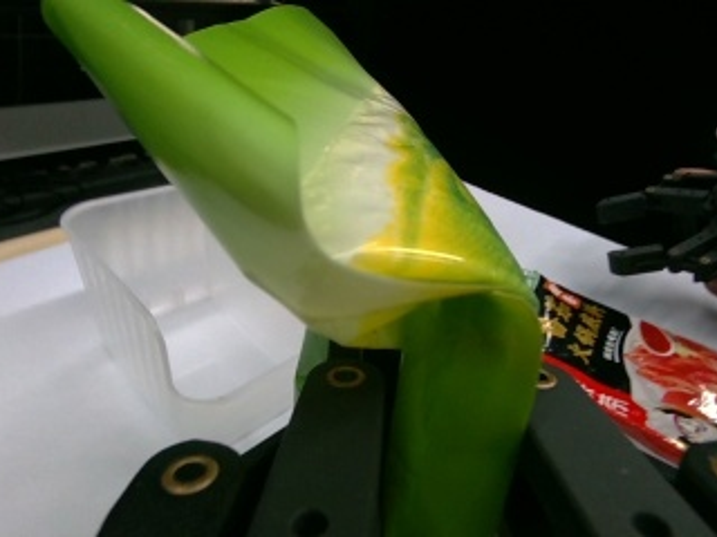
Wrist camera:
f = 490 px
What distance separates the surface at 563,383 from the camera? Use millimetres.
Looks like 76 mm.

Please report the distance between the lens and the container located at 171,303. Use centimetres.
Looks like 35.3 cm.

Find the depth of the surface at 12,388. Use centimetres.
28.1 cm, roughly.

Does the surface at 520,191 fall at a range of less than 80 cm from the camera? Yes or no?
no

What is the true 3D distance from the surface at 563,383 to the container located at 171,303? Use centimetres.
32.4 cm or so.

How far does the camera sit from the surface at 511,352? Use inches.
About 2.4 in.

